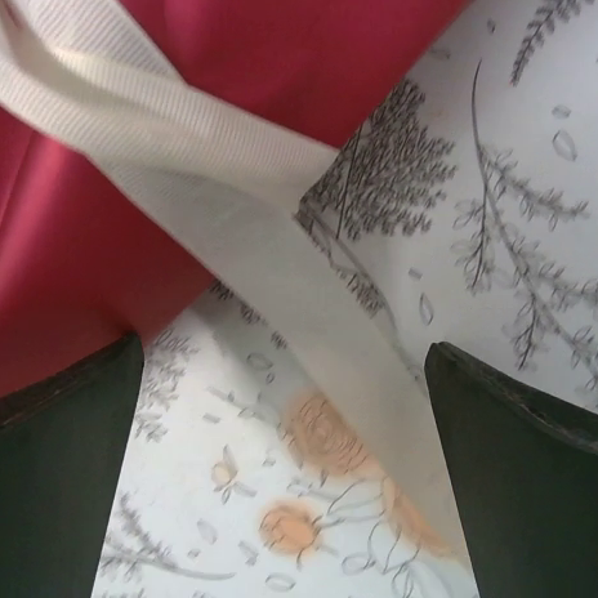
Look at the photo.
Vertical direction in the photo, the thin cream ribbon located at (52, 47) to the red paper located at (16, 263): down.
Relative to the thin cream ribbon located at (52, 47), the gripper is on the right.
The red paper located at (16, 263) is, relative to the gripper in this image, on the left.
